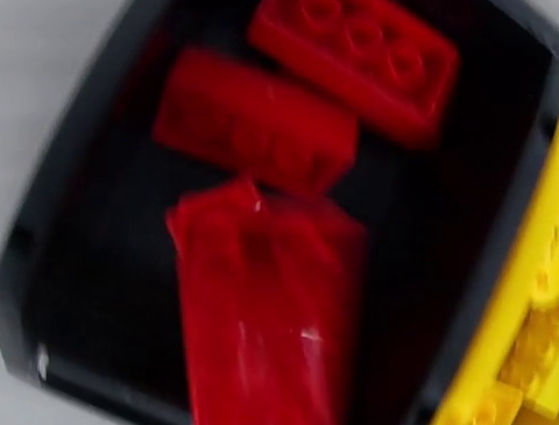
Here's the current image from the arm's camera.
Compute the depth of the black bin at (83, 141) in camera coordinates. [meters]
Answer: 0.100
What depth would a depth sensor at the camera report for the surface at (332, 105), in meters?
Answer: 0.156
Tell me which of the surface at (522, 193) and the surface at (113, 268) sits nearer to the lens.
Answer: surface at (522, 193)
The surface at (509, 287) and the surface at (0, 264): which one is nearer to the camera?
Answer: surface at (0, 264)
how far away is the black bin at (83, 141) from the surface at (509, 287)
[meters]
Answer: 0.114
Which is closest to the camera between the surface at (62, 250) and the surface at (556, 366)?
Answer: surface at (62, 250)
